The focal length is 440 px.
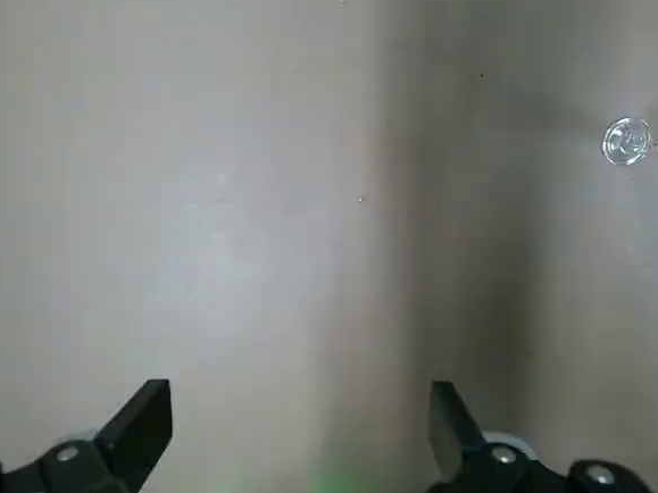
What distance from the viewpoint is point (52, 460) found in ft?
0.31

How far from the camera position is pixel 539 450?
0.68 metres

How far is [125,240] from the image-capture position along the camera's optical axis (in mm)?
582

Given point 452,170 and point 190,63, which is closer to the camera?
point 190,63

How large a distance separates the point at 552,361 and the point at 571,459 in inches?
6.98

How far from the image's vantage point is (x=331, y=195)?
574 mm

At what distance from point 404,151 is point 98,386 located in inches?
21.42

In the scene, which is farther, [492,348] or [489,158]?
[492,348]

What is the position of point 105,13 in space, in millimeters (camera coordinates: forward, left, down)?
(513, 264, -276)

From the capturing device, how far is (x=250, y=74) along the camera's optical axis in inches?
21.03

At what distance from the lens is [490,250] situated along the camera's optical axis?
0.60 metres

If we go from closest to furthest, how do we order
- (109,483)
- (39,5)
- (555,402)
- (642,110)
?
(109,483), (39,5), (642,110), (555,402)

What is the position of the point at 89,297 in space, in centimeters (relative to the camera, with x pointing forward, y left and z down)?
(60.0, 32.9, 6.9)

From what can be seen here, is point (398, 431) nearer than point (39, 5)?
No

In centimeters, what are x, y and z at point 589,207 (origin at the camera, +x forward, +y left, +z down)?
(58.7, -34.8, -5.3)

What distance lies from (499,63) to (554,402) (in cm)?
49.4

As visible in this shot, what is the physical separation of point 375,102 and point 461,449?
0.50m

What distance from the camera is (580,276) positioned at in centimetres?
61.2

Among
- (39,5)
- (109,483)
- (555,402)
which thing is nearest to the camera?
(109,483)

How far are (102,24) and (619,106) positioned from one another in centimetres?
64.4

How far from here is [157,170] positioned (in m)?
0.56

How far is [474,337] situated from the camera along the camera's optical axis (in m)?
0.63

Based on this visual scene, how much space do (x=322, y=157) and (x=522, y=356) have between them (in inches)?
15.96
